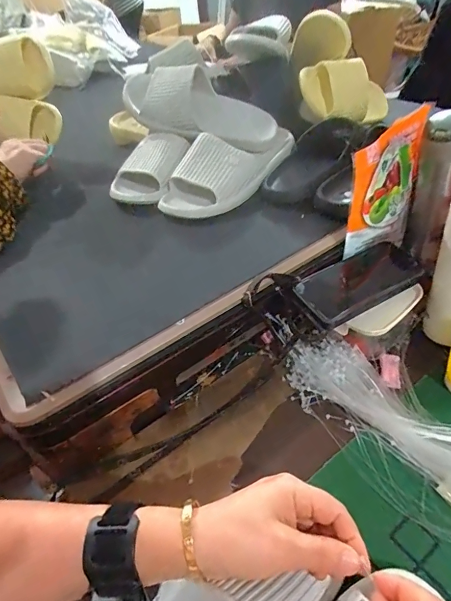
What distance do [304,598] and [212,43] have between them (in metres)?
1.592

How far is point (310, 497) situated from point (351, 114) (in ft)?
2.137

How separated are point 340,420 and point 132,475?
0.763 ft

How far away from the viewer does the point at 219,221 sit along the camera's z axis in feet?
1.899

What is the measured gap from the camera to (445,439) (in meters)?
0.404

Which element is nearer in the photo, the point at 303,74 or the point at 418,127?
the point at 418,127

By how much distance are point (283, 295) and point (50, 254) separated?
1.052 ft

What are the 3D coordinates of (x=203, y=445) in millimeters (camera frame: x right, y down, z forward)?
(-24, 159, 439)

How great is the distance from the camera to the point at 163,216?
600 millimetres

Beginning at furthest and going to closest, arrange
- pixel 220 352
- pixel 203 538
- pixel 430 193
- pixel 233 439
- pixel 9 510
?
pixel 430 193
pixel 220 352
pixel 233 439
pixel 9 510
pixel 203 538

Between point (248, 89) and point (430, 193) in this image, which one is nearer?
point (430, 193)

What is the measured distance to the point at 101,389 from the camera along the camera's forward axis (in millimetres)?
402

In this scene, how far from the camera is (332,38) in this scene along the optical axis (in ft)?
2.328

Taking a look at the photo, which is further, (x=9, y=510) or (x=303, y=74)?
(x=303, y=74)

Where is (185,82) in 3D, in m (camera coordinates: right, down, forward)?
(-0.065, -0.352, 0.643)

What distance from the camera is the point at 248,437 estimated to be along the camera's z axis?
0.440 meters

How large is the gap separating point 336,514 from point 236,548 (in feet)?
0.250

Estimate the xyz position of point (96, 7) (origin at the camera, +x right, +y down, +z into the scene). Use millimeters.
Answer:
(-465, -1051, 1432)

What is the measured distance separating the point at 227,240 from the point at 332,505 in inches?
13.89

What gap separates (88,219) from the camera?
1.994 feet

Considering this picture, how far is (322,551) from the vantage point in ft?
0.890

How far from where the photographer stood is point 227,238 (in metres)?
0.546

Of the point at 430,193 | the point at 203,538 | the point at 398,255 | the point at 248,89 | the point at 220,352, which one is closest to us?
the point at 203,538
